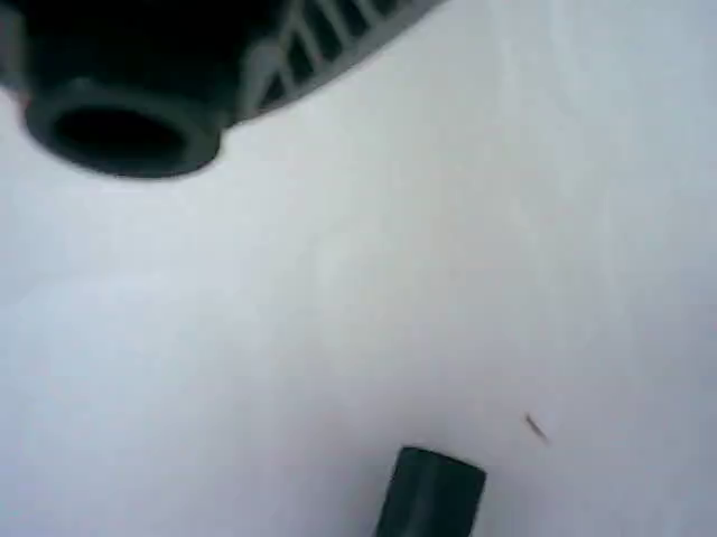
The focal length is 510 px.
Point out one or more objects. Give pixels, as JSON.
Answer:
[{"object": "sleeve", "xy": [124, 129]}]

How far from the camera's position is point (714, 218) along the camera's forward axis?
0.209 m
